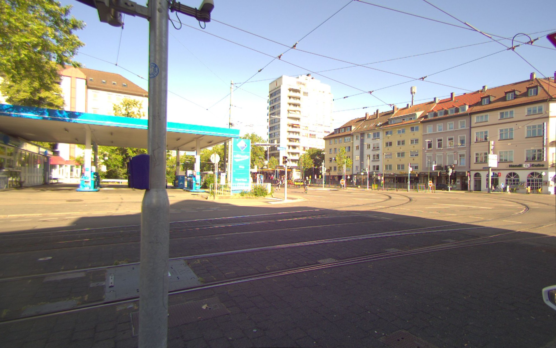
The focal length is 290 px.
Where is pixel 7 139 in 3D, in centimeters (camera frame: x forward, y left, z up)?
(2195, 2099, 270)

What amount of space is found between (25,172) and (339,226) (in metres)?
32.9

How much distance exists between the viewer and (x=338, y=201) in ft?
54.2

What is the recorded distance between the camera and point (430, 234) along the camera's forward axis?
280 inches

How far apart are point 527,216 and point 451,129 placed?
54288mm

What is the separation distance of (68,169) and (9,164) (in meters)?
26.2

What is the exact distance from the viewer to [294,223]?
829 cm

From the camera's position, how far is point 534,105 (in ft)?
153

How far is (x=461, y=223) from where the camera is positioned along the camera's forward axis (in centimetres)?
879

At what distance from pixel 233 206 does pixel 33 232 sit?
8.13 meters

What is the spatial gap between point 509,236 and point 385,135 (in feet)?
226

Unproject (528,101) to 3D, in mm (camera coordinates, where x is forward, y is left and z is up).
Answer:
(47064, -41003, 11731)

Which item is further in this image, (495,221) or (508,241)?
(495,221)

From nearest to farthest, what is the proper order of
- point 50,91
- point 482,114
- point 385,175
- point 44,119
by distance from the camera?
point 44,119 < point 50,91 < point 482,114 < point 385,175

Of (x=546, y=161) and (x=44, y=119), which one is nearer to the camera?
(x=44, y=119)

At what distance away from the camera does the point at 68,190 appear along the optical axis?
19242mm

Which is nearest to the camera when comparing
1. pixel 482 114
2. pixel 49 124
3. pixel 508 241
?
pixel 508 241

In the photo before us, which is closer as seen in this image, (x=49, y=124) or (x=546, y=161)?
(x=49, y=124)

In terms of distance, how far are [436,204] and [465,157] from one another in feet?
162

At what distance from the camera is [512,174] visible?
5140 cm

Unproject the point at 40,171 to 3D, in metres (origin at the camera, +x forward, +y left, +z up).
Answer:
(33.26, 27.99, 0.48)

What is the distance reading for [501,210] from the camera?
12926mm

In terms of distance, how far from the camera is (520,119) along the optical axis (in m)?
47.9
